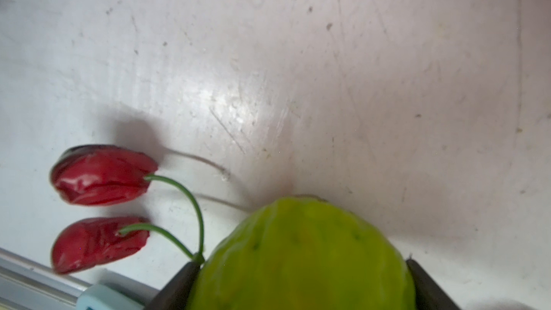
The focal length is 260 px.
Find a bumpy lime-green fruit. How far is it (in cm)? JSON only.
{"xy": [304, 289], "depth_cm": 6.3}
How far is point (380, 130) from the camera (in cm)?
9.4
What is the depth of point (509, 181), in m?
0.094
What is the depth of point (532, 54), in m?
0.079
